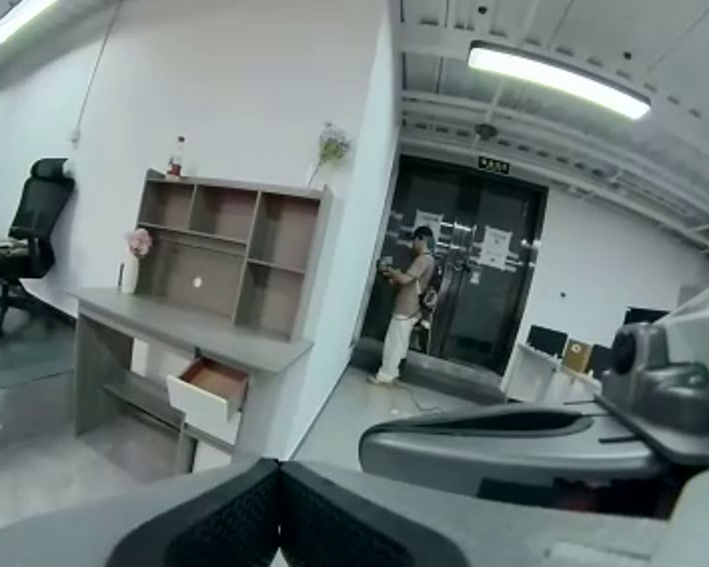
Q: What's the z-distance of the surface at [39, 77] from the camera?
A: Close to 59.3 inches.
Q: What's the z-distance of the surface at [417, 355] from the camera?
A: Close to 144.2 inches.
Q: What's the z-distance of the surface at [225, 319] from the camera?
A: Close to 45.6 inches.
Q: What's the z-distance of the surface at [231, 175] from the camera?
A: Close to 49.4 inches.
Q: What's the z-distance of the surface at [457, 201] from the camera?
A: Close to 147.3 inches.
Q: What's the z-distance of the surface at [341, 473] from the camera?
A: Close to 3.7 inches.
